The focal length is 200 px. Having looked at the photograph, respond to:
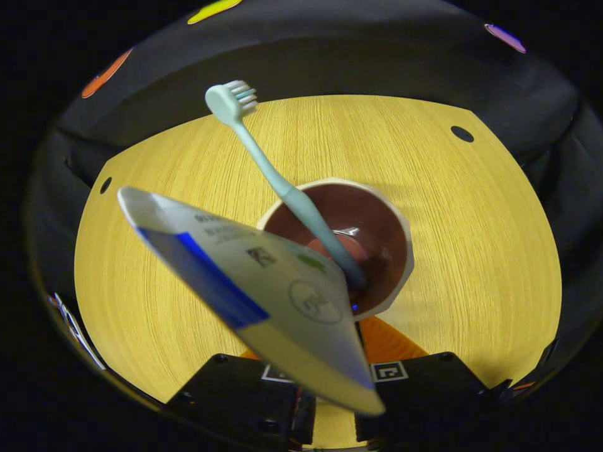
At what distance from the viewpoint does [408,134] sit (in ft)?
1.33

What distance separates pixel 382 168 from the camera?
37.7cm

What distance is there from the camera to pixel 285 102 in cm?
51.0

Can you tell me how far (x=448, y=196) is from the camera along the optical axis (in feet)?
1.08

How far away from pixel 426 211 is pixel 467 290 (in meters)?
0.20

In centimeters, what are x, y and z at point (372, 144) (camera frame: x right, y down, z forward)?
(15.4, -21.4, 40.5)

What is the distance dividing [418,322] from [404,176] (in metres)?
0.32

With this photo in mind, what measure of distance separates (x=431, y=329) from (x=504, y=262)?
23.7cm

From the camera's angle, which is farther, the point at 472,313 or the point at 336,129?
the point at 336,129

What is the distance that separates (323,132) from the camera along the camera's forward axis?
17.24 inches

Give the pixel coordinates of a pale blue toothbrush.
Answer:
(276, 182)

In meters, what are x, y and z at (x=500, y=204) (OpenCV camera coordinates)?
(0.463, -0.066, 0.297)

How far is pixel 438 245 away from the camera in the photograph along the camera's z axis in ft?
0.98

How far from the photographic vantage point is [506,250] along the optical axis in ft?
0.84

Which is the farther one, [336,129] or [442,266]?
[336,129]

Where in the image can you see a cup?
(376,213)

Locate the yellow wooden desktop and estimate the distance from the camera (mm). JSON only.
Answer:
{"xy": [470, 220], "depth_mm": 302}

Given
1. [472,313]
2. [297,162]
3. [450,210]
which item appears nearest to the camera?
[472,313]

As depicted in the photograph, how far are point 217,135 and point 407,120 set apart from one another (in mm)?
536

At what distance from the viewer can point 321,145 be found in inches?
16.62
